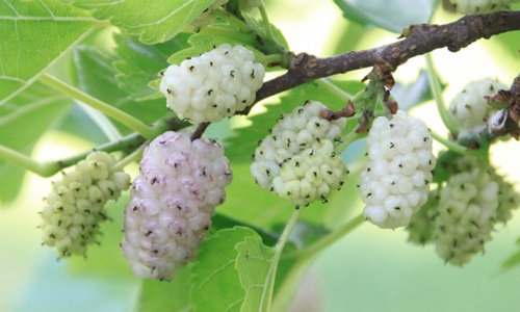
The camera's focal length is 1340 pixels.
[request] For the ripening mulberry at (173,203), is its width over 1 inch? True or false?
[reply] False.
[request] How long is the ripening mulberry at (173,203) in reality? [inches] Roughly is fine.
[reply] Roughly 1 inch.
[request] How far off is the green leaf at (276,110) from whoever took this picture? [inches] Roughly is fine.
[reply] Roughly 10 inches.
